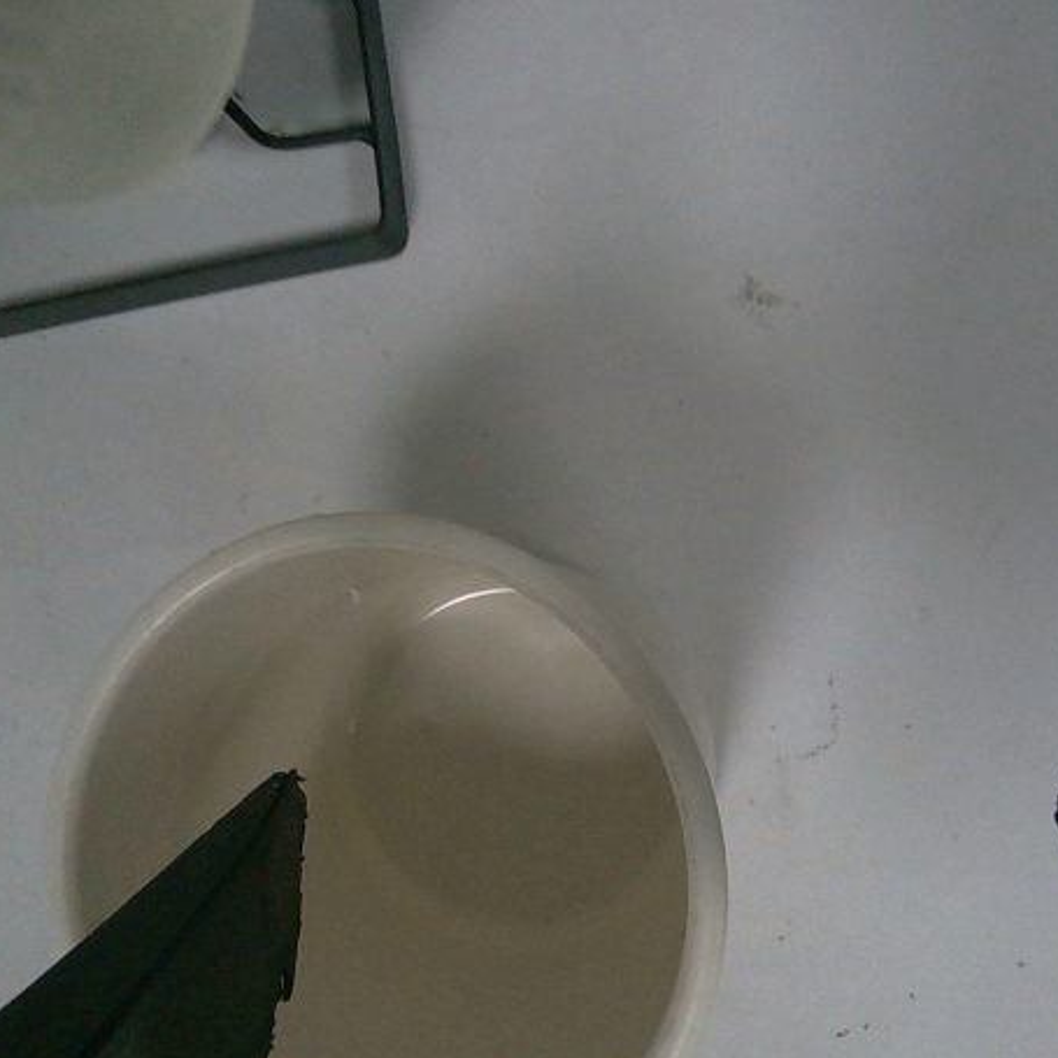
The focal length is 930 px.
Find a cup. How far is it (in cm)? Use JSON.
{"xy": [517, 870], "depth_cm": 20.4}
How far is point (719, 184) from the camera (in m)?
0.198
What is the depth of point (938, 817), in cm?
18.9
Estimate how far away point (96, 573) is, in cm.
22.4
